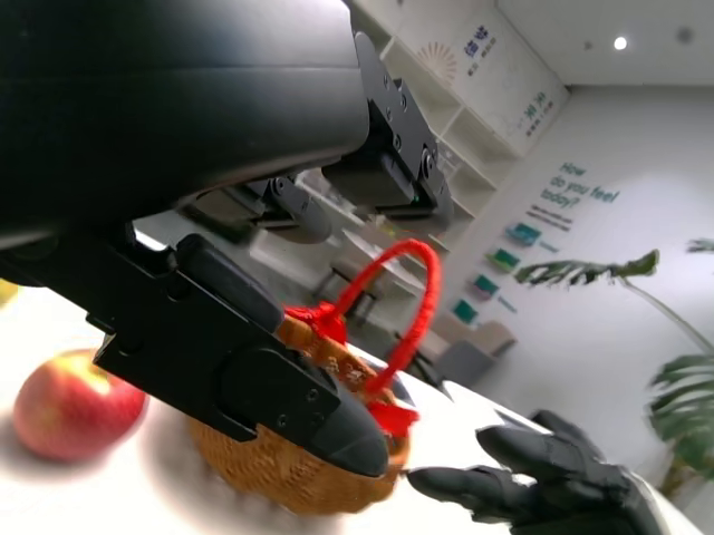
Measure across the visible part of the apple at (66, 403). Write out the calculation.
Physical size ≈ 6.3 cm
Endpoints: (32, 374), (114, 446)
Apparent size = √((114 − 32)² + (446 − 374)²) = 109 px
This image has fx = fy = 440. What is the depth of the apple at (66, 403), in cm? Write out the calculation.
Depth = focal length × physical size / apparent size = 440 × 6.3 / 109 = 25.4 cm
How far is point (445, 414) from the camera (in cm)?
73.5
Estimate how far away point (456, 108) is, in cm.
374.1
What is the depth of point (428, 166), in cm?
14.5
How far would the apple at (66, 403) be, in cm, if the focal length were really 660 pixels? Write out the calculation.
Depth = focal length × physical size / apparent size = 660 × 6.3 / 109 = 38.1 cm
